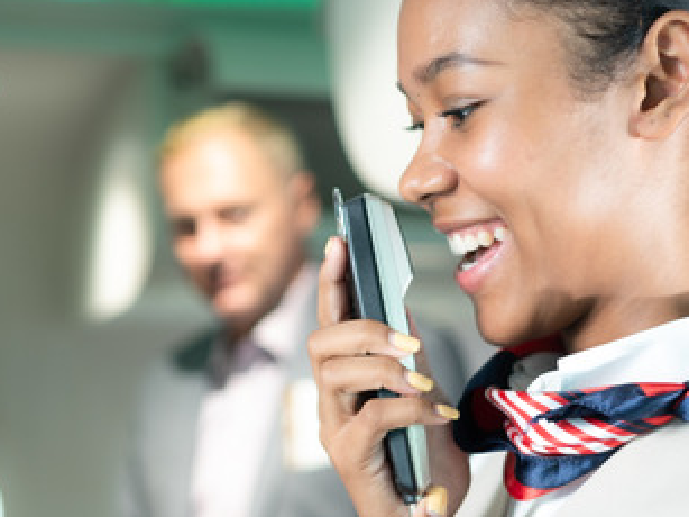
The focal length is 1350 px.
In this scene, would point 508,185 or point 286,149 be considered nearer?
point 508,185

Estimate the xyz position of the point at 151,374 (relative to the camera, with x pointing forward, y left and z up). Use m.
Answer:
(2.26, 0.33, -0.20)

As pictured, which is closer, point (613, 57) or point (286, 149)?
point (613, 57)

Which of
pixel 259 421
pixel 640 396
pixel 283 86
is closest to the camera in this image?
pixel 640 396

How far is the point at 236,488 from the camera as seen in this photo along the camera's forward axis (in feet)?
6.60

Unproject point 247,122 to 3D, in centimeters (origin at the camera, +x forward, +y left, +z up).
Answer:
(241, 17, 24)

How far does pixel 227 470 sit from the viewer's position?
2.04 meters

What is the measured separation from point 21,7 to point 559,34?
1987 millimetres

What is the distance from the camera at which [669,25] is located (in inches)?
25.2

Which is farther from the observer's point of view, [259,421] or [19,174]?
[19,174]

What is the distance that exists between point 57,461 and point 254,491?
674mm

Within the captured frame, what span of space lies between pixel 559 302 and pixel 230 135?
1.75m

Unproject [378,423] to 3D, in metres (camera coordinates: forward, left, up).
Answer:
(0.66, -0.02, -0.08)

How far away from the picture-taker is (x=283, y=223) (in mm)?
2170

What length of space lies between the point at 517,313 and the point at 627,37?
14 cm

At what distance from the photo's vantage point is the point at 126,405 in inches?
99.0

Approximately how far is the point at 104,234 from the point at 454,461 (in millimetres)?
1851

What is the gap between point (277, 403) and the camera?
2.05 meters

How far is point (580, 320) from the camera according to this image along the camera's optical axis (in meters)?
0.70

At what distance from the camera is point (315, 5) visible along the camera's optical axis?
259cm

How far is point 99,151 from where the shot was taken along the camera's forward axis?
2560 mm

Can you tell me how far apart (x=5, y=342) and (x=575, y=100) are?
203 centimetres

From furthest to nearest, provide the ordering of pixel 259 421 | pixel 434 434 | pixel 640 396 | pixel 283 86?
pixel 283 86 > pixel 259 421 > pixel 434 434 > pixel 640 396
